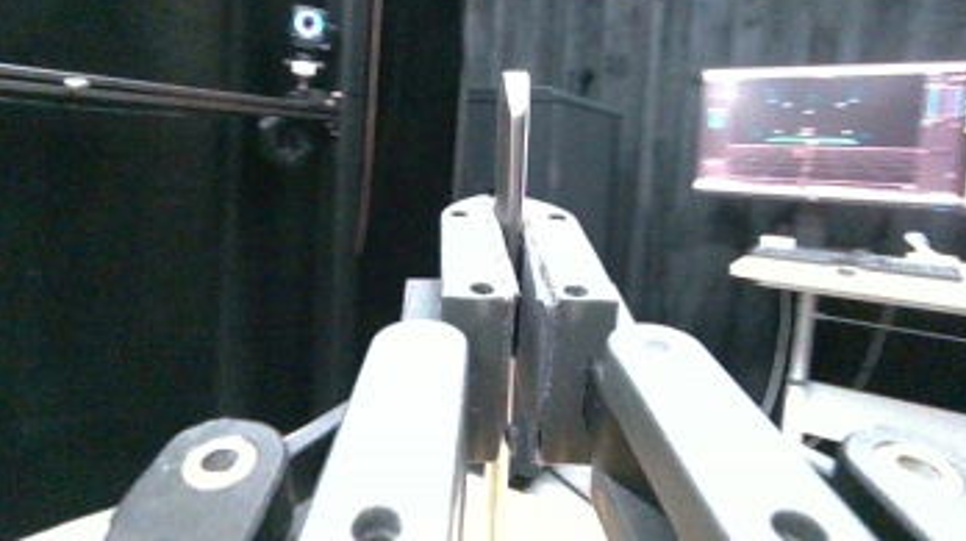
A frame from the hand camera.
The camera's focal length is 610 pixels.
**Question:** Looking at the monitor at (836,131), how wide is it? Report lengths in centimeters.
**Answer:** The monitor at (836,131): about 34.0 centimeters.

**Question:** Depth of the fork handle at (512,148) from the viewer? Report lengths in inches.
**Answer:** 3.7 inches.

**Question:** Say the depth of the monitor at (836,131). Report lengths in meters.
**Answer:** The monitor at (836,131) sits about 1.567 meters away.

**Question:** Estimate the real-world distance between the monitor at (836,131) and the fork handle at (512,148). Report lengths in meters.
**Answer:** The distance is about 1.789 meters.

